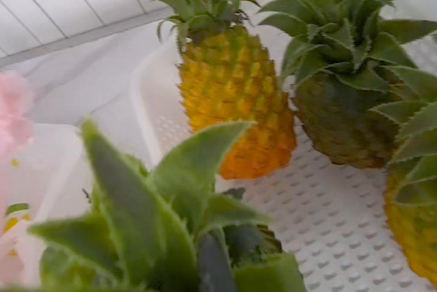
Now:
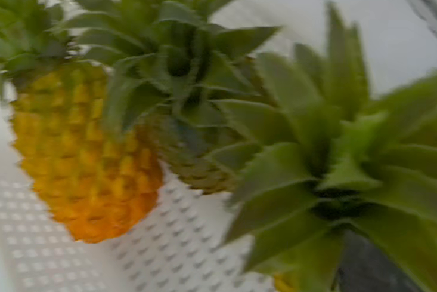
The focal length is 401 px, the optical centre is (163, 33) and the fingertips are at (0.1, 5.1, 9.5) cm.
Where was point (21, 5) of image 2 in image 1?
out of view
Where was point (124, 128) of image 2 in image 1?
[294, 81]
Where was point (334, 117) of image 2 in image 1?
out of view
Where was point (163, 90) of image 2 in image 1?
[334, 55]
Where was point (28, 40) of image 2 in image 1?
[211, 5]
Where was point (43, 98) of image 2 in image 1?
[214, 52]
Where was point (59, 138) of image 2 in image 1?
[223, 86]
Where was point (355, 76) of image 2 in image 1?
out of view
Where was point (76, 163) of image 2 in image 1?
[233, 109]
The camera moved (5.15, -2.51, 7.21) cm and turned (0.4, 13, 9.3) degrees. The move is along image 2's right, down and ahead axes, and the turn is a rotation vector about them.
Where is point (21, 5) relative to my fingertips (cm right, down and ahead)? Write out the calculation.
In image 1: out of view, so can't triangulate
Estimated depth ≈ 28.5 cm
Right of the camera = (x − centre x) × depth / focal length = (21 − 163) × 28.5 / 401 = -10.1 cm
Down from the camera = (y − centre y) × depth / focal length = (5 − 33) × 28.5 / 401 = -2.0 cm
Offset = (right, down, depth) − fingertips = (-10.1, -2.0, 28.5) − (0.1, 5.1, 9.5) = (-10.2, -7.1, 19.0) cm
Between the fingers? no
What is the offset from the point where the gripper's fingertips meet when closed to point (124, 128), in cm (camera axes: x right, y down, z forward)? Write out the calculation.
In image 1: (294, 81)
Lens distortion: small
Without the rotation = (294, 81) rotated by (-0.4, -13, -9.3) degrees = (205, 68)
Disparity in x = 205 − 124 = 81 px
Pixels from centre = 205 − 163 = 42 px
Depth = (focal length × move right − pixels from centre × move ahead) / disparity = (401 × 5.15 − 42 × 7.21) / 81 = (2065.15 − 302.82) / 81 = 1762.33 / 81 = 21.8 cm
Right of the camera ≈ -2.1 cm
Down from the camera ≈ 4.8 cm
Offset = (right, down, depth) − fingertips = (-2.1, 4.8, 21.8) − (0.1, 5.1, 9.5) = (-2.2, -0.3, 12.3) cm
Between the fingers? no
